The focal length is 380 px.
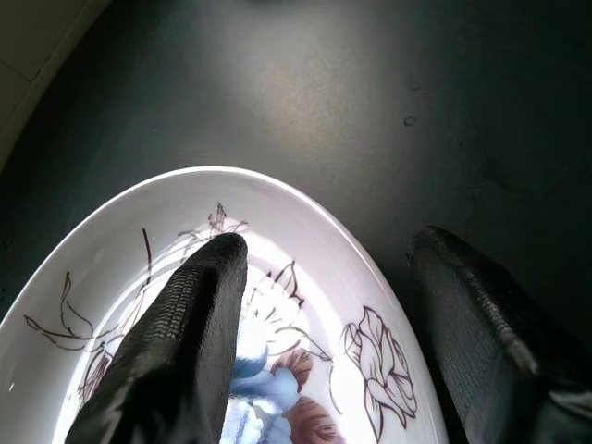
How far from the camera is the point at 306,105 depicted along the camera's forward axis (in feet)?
0.617

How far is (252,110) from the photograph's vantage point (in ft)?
0.705

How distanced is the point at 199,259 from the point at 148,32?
12.64 inches

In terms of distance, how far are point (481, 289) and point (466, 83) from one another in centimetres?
10.1

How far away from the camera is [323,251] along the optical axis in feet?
0.436

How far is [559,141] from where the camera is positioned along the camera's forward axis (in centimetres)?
11.9

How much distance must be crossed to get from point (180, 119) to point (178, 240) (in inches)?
4.30

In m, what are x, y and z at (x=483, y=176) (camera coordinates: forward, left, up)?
(0.127, -0.064, 0.014)

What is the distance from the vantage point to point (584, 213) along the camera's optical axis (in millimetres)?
109

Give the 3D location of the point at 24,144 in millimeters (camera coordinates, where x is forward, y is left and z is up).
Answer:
(383, 279, 75)

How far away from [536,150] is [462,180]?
0.080ft

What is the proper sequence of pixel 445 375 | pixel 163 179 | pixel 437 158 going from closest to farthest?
pixel 445 375
pixel 437 158
pixel 163 179

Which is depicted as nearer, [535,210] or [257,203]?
[535,210]

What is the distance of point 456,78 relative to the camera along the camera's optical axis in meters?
0.147

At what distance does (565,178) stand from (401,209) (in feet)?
0.165

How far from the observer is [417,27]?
0.549ft

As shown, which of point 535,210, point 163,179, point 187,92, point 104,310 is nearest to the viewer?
point 535,210

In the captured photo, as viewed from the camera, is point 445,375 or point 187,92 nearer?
point 445,375

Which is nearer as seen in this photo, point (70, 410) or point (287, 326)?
point (287, 326)

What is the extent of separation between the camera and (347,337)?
12.3 centimetres

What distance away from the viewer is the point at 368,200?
0.144 meters

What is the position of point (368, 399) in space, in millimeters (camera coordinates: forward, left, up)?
(112, -22, -54)
